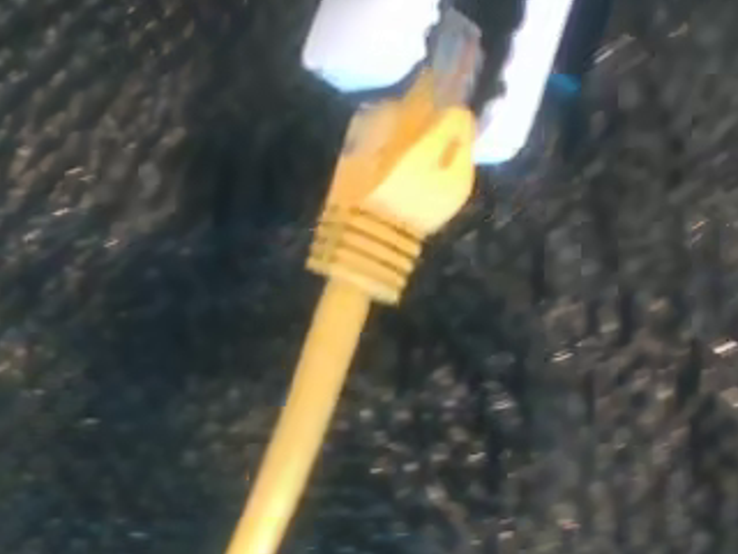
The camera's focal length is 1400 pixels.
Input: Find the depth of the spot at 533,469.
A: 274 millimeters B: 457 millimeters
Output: B
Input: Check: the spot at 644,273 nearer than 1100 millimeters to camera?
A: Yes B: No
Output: A
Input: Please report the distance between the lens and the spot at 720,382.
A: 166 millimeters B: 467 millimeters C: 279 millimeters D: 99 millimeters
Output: B
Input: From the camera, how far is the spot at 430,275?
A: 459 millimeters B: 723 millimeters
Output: A
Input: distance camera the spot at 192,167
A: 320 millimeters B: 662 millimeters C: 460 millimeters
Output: C
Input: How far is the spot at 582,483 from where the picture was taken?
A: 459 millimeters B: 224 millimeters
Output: A
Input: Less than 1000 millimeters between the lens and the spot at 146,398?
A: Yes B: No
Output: A
